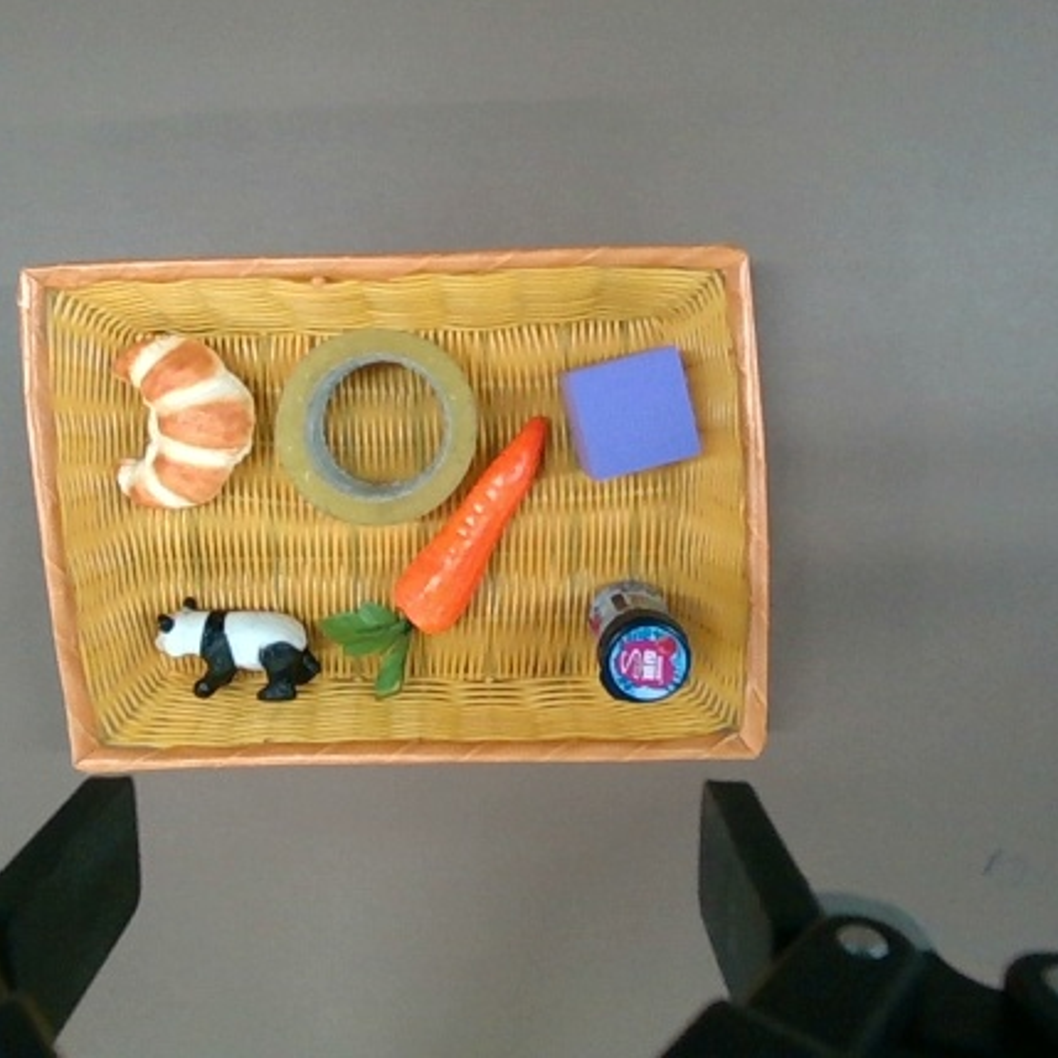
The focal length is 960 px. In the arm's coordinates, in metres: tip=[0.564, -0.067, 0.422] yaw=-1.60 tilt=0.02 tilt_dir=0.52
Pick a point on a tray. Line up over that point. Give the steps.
Tray: at (55, 514)
Going straight down, the gripper lands at: (468, 535)
Offset right in the picture ≈ -0.228 m
Offset up in the picture ≈ 0.020 m
Picture right, in the arm's axes = (cos(yaw), sin(yaw)) = (cos(-1.60), sin(-1.60)) = (-0.029, -1.000)
Picture up, in the arm's axes = (-sin(yaw), cos(yaw)) = (1.000, -0.029)
Move = offset right × picture right + offset up × picture up = -0.228 × (-0.029, -1.000) + 0.020 × (1.000, -0.029) = (0.027, 0.227) m
Target = tip + move = (0.564, -0.067) + (0.027, 0.227) = (0.591, 0.160) m
Distance to move = √(0.027² + 0.227²) = 0.229 m
Lined up before moving (within 0.02 m)? 0.229 ≥ 0.02, so no
